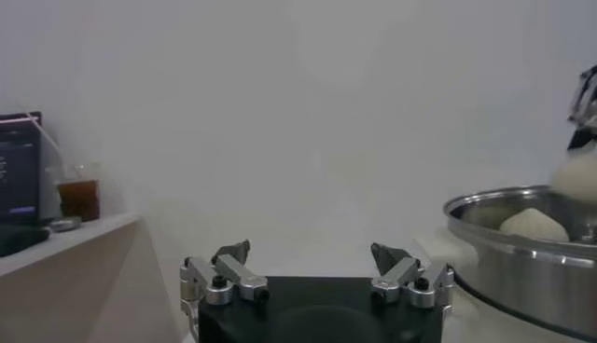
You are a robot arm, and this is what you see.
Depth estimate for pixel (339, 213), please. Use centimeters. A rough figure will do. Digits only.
69

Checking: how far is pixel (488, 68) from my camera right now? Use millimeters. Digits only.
631

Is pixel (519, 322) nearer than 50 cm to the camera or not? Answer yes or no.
yes

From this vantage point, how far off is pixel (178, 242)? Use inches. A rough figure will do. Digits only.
29

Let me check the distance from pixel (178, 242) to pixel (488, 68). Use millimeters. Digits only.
787

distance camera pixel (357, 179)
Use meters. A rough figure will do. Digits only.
0.68

